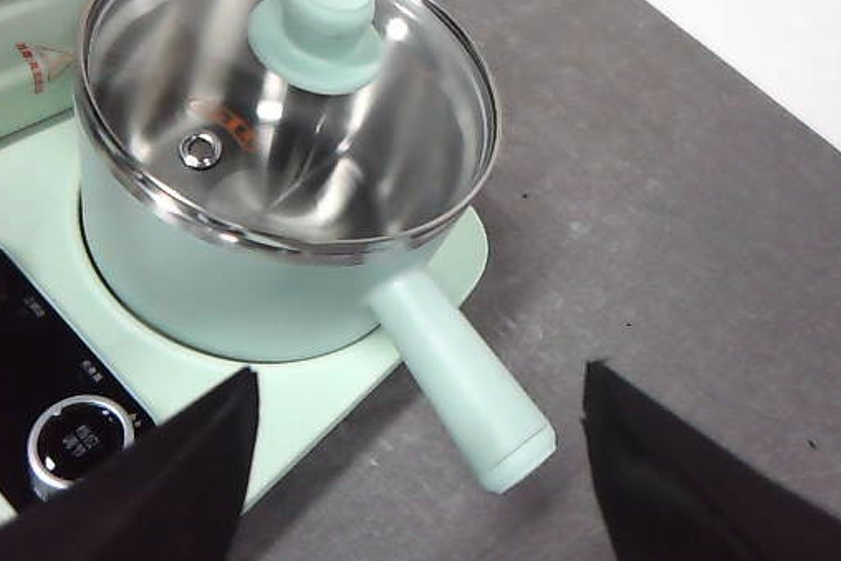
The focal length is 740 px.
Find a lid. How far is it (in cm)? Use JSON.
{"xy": [247, 156], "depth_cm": 31.5}
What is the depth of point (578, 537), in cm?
36.8
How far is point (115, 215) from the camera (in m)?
0.26
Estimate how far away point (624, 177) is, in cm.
53.7
